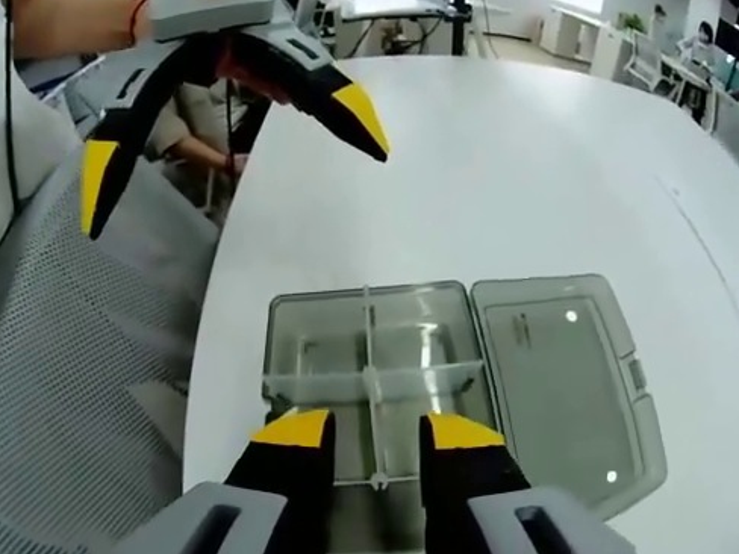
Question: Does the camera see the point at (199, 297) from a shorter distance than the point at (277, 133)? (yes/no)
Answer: Yes.

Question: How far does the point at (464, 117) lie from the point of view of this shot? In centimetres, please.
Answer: Approximately 39.0 cm.

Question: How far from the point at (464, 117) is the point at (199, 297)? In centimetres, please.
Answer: Approximately 39.3 cm.

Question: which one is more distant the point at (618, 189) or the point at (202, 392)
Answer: The point at (618, 189).

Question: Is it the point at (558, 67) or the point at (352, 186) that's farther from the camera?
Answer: The point at (558, 67).

